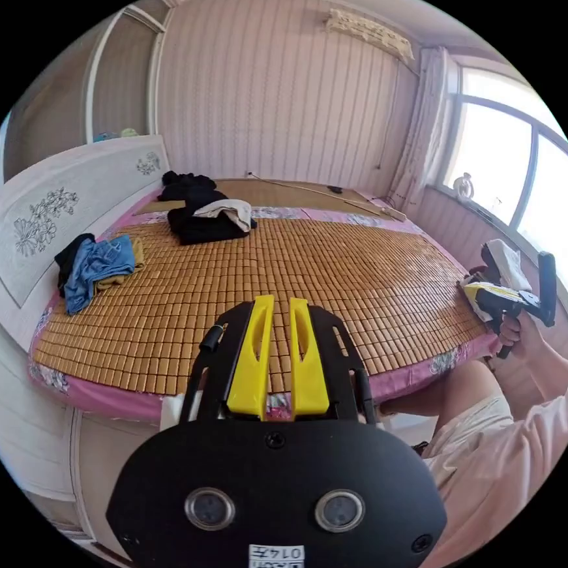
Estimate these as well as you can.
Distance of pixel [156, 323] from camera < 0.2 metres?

no

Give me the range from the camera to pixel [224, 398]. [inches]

2.3 inches

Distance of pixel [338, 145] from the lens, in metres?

1.534 metres

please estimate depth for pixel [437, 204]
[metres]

1.363 metres

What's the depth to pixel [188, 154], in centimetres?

142.2 centimetres

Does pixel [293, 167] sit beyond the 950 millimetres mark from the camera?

yes

